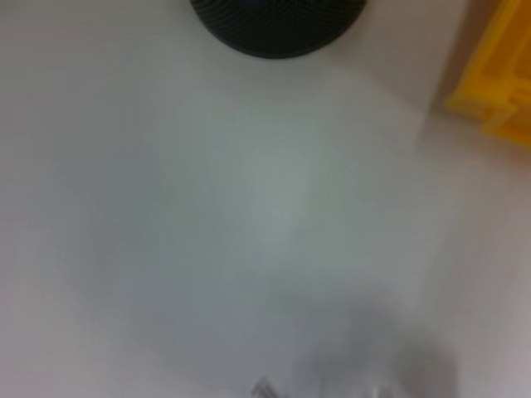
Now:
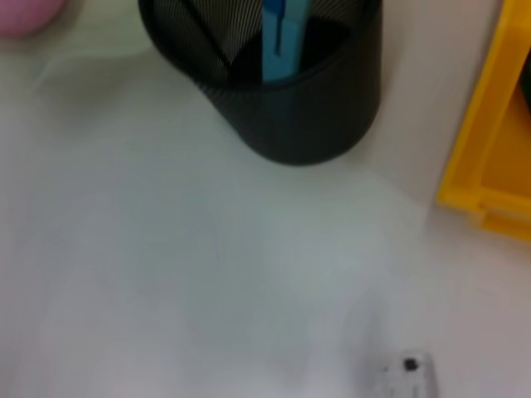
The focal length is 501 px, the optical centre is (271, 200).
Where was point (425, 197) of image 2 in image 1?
[421, 101]
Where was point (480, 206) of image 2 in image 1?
[512, 101]
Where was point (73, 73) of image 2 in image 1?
out of view
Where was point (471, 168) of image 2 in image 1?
[509, 50]
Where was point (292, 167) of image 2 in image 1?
[262, 62]
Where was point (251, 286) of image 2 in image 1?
[213, 207]
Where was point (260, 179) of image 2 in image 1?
[222, 77]
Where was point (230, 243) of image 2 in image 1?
[186, 156]
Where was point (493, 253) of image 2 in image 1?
[496, 166]
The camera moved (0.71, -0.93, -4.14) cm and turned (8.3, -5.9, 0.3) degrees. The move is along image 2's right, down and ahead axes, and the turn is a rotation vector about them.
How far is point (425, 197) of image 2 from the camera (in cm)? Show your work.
Same point in image 1: (421, 101)
Lens distortion: small
Corrected for the turn = (421, 101) rotated by (-8.3, 5.9, -0.3) degrees = (476, 172)
Parallax in x = 476 - 425 = 51 px
Pixels from centre = 476 - 271 = 205 px
Depth = (focal length × move right - pixels from centre × move ahead) / parallax = (501 × 0.71 - 205 × (-4.14)) / 51 = (355.71 - (-848.7)) / 51 = 1204.41 / 51 = 23.6 cm
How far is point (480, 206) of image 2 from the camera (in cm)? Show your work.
Same point in image 1: (512, 101)
Lens distortion: small
Corrected for the turn = (512, 101) rotated by (-8.3, 5.9, -0.3) degrees = (573, 170)
Parallax in x = 573 - 480 = 93 px
Pixels from centre = 573 - 271 = 302 px
Depth = (focal length × move right - pixels from centre × move ahead) / parallax = (501 × 0.71 - 302 × (-4.14)) / 93 = (355.71 - (-1250.28)) / 93 = 1605.99 / 93 = 17.3 cm
